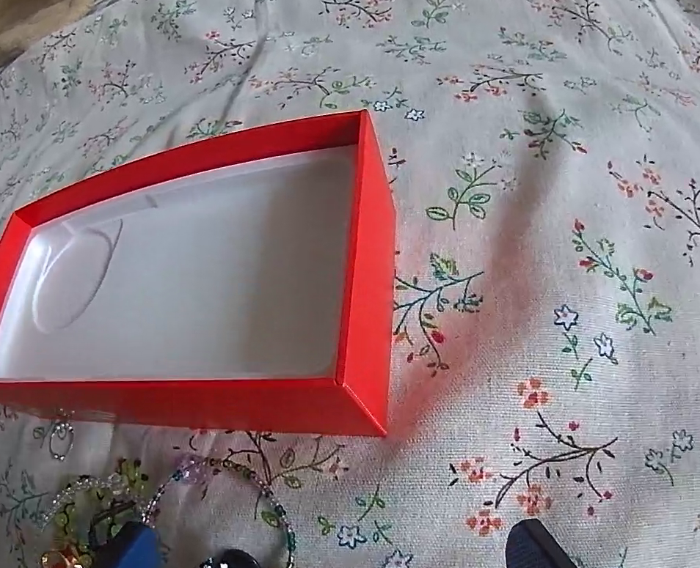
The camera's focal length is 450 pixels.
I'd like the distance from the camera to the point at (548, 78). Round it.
about 22cm
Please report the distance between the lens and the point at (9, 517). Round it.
about 16cm
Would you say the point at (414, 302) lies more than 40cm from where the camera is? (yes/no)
no
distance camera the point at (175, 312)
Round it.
about 14cm
